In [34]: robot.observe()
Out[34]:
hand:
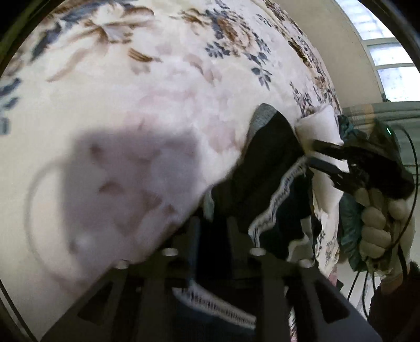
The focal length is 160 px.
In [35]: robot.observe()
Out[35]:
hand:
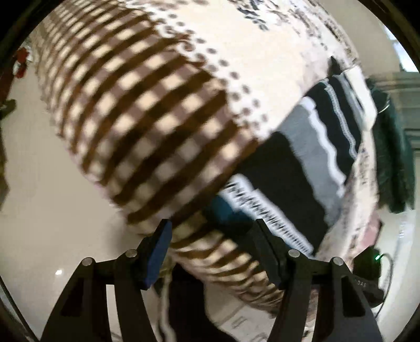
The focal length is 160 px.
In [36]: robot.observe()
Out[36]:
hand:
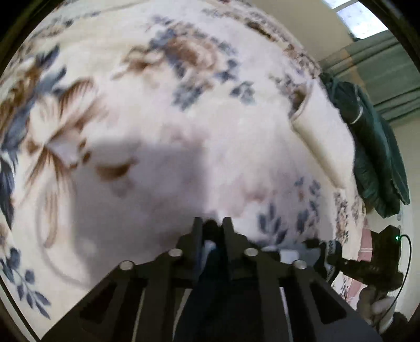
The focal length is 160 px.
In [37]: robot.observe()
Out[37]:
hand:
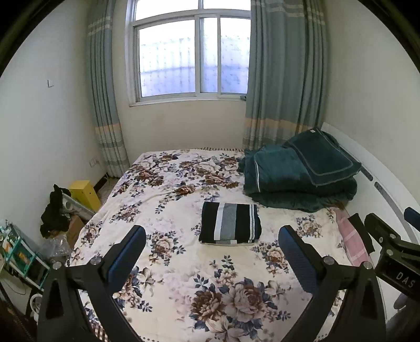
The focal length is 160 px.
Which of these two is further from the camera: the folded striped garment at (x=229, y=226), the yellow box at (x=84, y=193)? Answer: The yellow box
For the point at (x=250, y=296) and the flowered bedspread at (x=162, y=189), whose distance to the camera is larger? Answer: The flowered bedspread at (x=162, y=189)
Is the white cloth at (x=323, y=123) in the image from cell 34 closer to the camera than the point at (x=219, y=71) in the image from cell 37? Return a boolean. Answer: True
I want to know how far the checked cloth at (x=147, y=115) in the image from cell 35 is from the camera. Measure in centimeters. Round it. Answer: Approximately 14cm
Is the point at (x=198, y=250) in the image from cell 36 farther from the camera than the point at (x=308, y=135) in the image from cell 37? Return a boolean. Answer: False
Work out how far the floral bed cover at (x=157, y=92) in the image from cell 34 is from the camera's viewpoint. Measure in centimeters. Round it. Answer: Approximately 12cm
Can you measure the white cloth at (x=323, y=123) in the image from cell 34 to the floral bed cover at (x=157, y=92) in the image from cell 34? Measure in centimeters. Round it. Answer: Approximately 34cm
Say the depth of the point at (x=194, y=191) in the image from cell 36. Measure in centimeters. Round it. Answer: Approximately 14cm
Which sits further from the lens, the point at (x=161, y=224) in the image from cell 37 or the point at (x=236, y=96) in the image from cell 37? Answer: The point at (x=236, y=96) in the image from cell 37
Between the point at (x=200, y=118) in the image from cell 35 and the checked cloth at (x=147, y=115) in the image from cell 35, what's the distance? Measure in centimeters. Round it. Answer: Approximately 5cm
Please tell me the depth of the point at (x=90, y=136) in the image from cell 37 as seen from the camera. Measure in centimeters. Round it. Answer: Approximately 154cm
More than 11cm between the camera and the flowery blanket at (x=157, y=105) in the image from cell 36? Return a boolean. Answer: True
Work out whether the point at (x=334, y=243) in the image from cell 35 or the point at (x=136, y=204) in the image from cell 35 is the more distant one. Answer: The point at (x=334, y=243) in the image from cell 35
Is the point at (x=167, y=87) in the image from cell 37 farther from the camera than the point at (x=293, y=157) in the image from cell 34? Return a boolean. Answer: True
